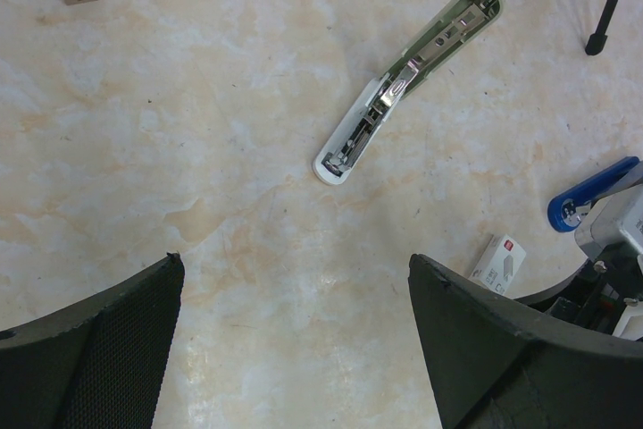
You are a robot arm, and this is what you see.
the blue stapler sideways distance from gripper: Right: 35 centimetres
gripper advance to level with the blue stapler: 21 centimetres
